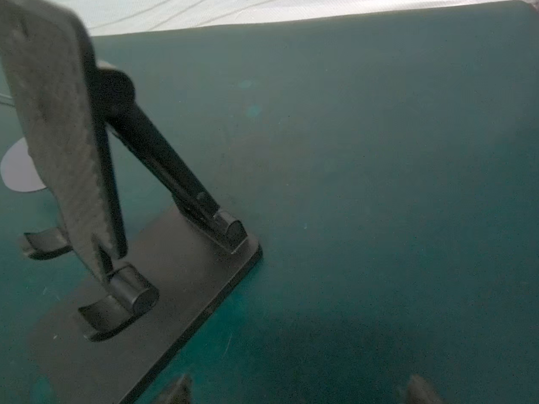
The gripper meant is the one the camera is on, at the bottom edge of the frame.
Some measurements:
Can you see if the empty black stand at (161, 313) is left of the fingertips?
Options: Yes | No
Yes

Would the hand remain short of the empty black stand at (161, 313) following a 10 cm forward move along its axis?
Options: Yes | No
No

